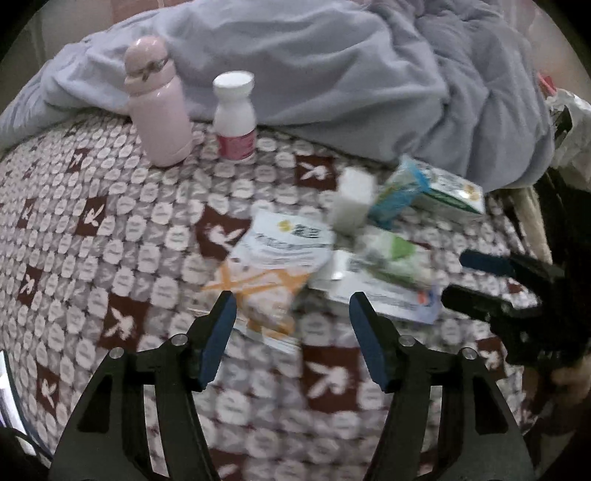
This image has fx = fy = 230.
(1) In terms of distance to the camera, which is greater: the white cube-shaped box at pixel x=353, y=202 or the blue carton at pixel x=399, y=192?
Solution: The more distant is the blue carton.
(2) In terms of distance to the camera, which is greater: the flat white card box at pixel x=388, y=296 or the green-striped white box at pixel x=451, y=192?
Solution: The more distant is the green-striped white box.
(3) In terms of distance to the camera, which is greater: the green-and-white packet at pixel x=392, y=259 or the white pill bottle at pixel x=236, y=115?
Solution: The more distant is the white pill bottle.
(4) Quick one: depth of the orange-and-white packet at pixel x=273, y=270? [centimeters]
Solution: 18.2 centimeters.
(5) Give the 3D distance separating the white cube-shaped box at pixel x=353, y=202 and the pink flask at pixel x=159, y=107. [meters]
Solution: The distance is about 0.217 meters.
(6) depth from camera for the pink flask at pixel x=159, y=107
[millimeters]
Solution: I'd say 178 millimeters.
